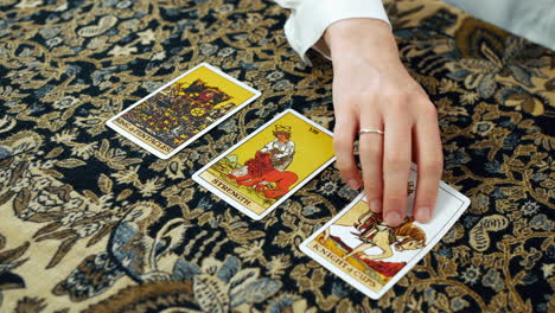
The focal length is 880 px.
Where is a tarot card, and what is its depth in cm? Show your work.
Location: (380, 241)
Edges: (318, 262), (467, 206)
Span in pixels = √((467 - 318)² + (262 - 206)²) = 159 px
Actual span ≈ 12.3 cm
Depth = focal length · actual span / span in pixels = 880 · 12.3 / 159 = 68.1 cm
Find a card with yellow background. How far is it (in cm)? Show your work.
Location: (183, 110)
Edges: (123, 135), (244, 84)
Span in pixels = √((244 - 123)² + (135 - 84)²) = 131 px
Actual span ≈ 11.7 cm
Depth = focal length · actual span / span in pixels = 880 · 11.7 / 131 = 78.6 cm
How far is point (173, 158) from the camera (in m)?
0.74
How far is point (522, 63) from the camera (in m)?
0.84
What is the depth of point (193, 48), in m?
0.85
